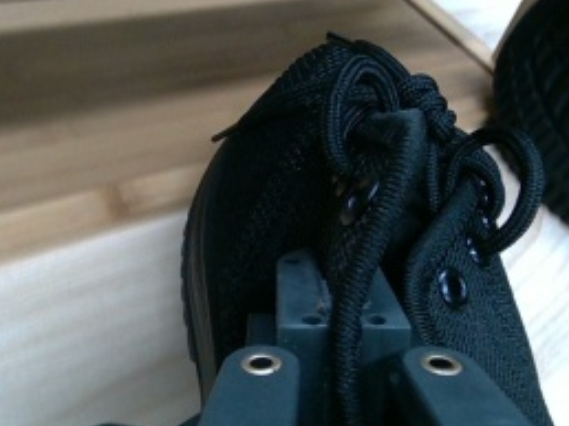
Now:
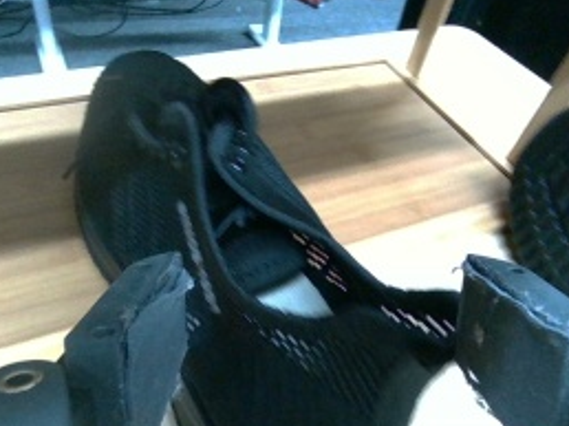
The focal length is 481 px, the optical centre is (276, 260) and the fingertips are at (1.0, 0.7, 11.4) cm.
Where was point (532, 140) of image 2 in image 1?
[517, 25]
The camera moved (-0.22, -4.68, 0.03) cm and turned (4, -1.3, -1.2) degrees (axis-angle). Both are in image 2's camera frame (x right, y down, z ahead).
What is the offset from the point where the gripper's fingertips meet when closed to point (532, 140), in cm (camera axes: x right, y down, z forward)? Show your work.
Same point in image 1: (517, 25)
Lens distortion: small
Without the rotation = (517, 25) rotated by (-4, 1.3, 1.2) degrees = (528, 68)
Disparity in y = 68 - 140 = -72 px
Pixels from centre = 68 - 260 = -192 px
Depth = (focal length * move down - pixels from centre * move ahead) / disparity = (481 * (-4.68) - (-192) * 0.03) / (-72) = (-2251.08 - (-5.76)) / (-72) = -2245.32 / (-72) = 31.2 cm
Right of the camera: about 16.9 cm
Down from the camera: about -7.9 cm
From the fingertips = (right, down, depth) - fingertips = (16.9, -7.9, 31.2) - (1.0, 0.7, 11.4) = (15.9, -8.6, 19.8) cm
Would the fingertips close on that exact spot? no
